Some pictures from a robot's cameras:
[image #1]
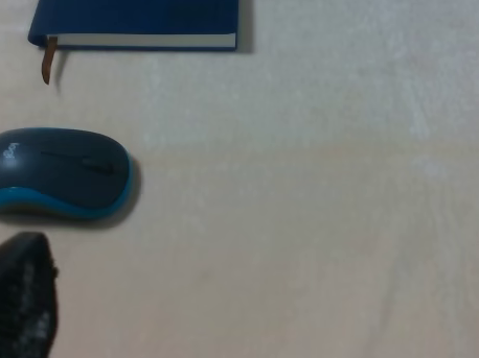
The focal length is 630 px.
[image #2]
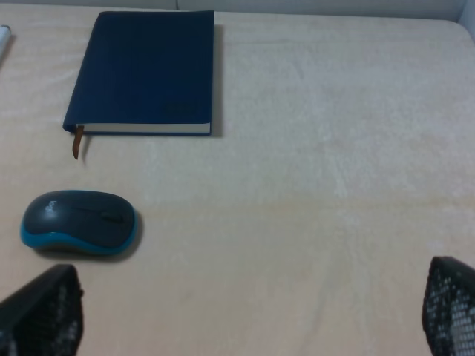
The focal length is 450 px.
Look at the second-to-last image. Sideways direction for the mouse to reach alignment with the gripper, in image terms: right.
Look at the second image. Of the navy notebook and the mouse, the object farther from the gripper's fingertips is the navy notebook.
